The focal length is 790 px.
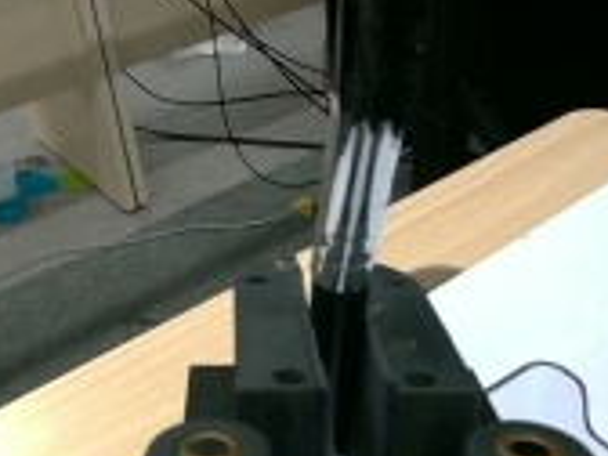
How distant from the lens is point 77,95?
5.702 feet

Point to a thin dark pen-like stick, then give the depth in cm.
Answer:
[363, 146], 8.3 cm

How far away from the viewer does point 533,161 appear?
546 mm

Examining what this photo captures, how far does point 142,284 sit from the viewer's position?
1.577 metres

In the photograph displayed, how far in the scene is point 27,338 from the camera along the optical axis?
4.810 ft

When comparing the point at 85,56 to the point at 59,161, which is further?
the point at 59,161

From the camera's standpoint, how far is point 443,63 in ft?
4.571

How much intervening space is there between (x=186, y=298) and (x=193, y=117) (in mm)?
771

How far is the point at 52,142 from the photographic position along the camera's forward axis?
1.986 meters

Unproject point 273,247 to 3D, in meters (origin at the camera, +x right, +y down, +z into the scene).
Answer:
(-0.067, 0.043, 1.654)

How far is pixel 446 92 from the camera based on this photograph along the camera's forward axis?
1.433 m

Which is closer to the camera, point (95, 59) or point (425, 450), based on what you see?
point (425, 450)

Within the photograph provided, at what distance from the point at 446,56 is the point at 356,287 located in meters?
1.352

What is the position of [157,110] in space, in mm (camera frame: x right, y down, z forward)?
(-413, -328, 2204)

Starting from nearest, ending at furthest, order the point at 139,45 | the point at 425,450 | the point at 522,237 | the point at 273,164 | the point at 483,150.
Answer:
1. the point at 425,450
2. the point at 522,237
3. the point at 483,150
4. the point at 139,45
5. the point at 273,164

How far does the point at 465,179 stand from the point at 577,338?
186 millimetres

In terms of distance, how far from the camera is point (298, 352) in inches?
3.41

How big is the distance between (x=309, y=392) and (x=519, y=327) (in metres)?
0.320
